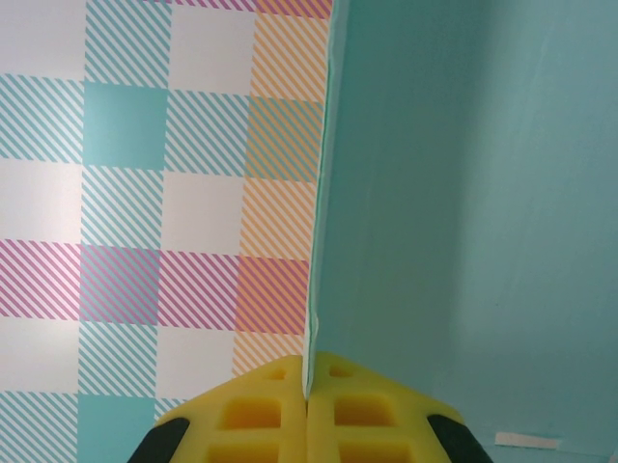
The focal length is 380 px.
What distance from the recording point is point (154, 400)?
44.0 cm

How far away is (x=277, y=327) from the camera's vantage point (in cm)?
43.6

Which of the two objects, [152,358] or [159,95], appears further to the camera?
[152,358]

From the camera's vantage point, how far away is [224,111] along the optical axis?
41.0 centimetres

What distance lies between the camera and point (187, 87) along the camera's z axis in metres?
0.406

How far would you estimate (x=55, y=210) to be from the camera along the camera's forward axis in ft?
1.358

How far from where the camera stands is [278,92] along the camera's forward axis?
410 mm

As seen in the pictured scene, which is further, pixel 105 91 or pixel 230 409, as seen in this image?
pixel 105 91

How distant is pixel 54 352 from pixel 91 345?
1.68 inches

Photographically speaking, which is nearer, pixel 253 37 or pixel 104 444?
pixel 253 37

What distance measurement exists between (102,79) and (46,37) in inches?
2.76

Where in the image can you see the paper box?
(463, 192)

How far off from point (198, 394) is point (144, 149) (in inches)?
11.27

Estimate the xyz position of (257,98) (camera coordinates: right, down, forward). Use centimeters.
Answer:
(-5.0, -14.5, 41.0)

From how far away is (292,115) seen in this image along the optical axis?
1.355ft

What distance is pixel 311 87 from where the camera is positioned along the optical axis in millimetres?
411

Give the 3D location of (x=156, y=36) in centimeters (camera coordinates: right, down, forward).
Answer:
(-15.6, -20.9, 40.0)
